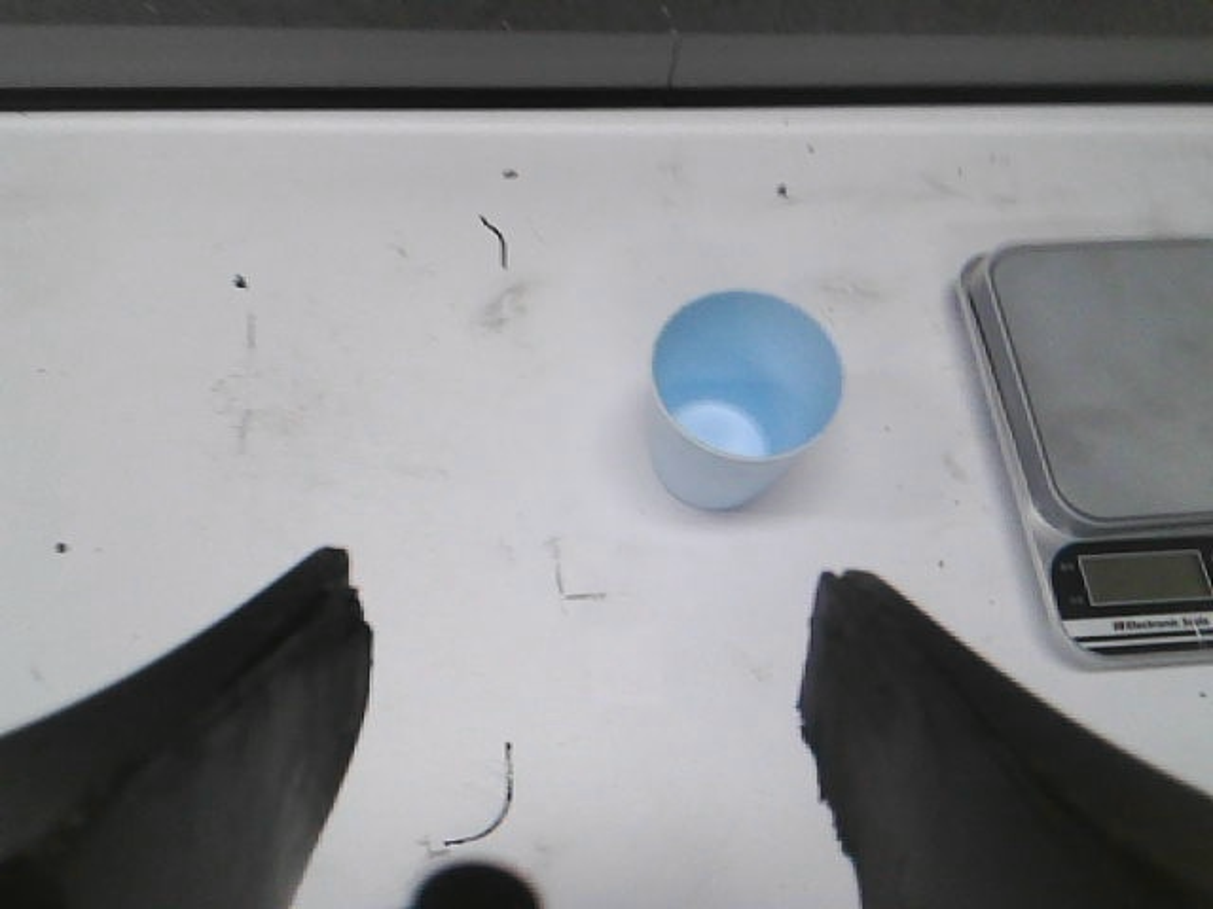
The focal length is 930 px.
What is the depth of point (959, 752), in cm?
8.2
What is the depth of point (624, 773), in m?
0.363
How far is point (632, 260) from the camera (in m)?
0.474
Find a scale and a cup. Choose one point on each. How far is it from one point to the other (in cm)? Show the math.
Scale: at (1092, 332), depth ≈ 42.2 cm
Cup: at (747, 370), depth ≈ 41.0 cm
Offset in the image plane ≈ 15.8 cm
Depth offset = 42.2 - 41.0 = 1.2 cm
Total distance = sqrt(offset in the image plane^2 + depth offset^2) = sqrt(15.8^2 + 1.2^2) = 15.8 cm
